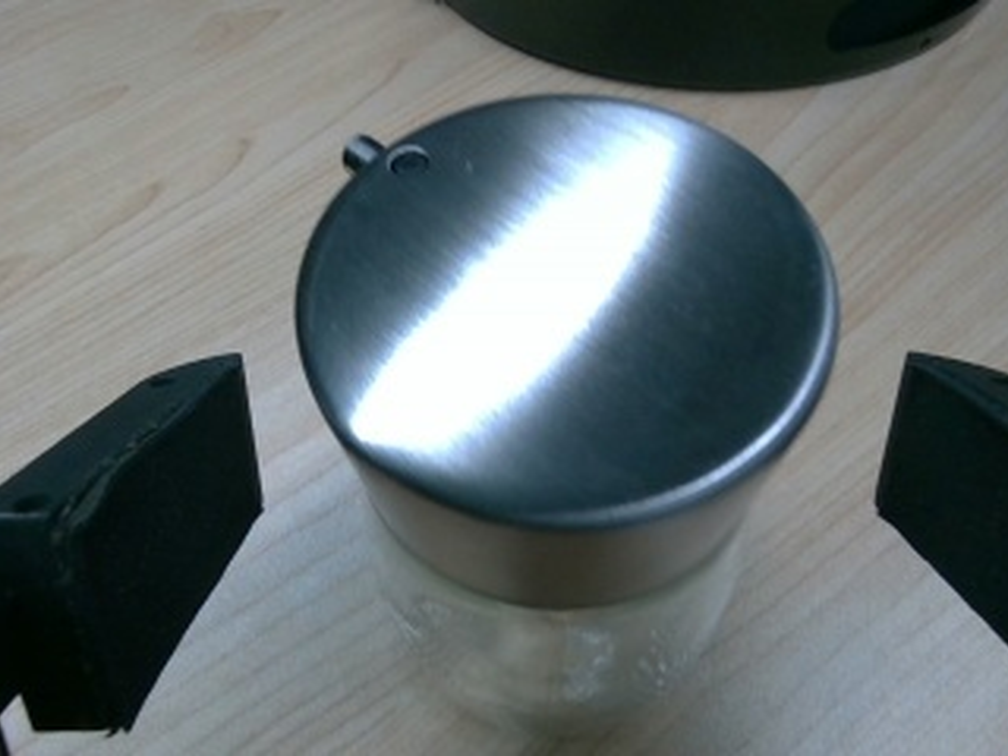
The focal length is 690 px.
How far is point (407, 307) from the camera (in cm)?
7.1
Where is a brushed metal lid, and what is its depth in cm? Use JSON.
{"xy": [568, 316], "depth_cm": 7.0}
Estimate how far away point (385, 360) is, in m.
0.07
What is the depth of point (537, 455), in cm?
6.3
